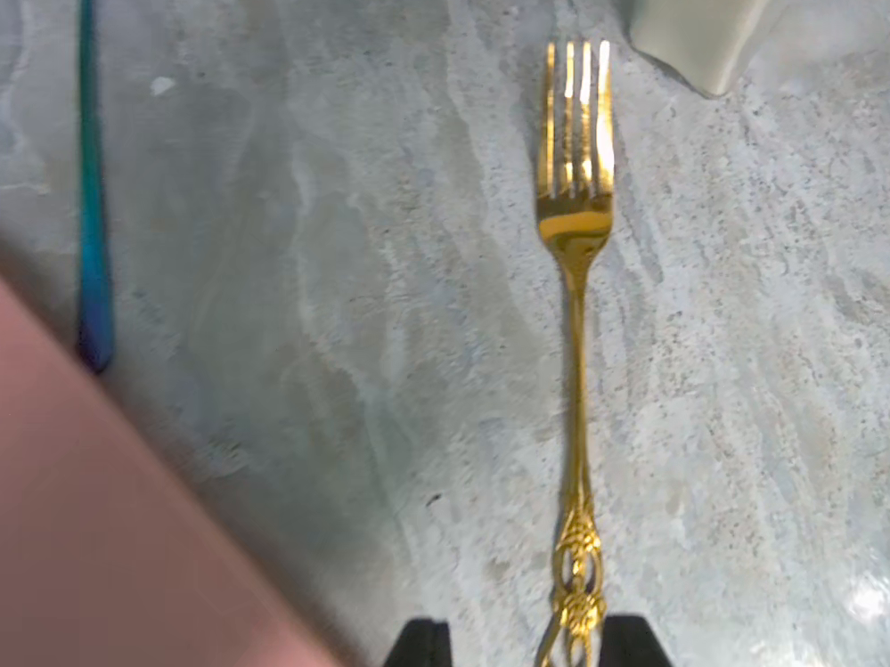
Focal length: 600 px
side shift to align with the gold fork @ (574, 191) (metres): right 0.017
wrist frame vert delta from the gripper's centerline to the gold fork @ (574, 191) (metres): up 0.024
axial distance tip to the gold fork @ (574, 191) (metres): 0.146
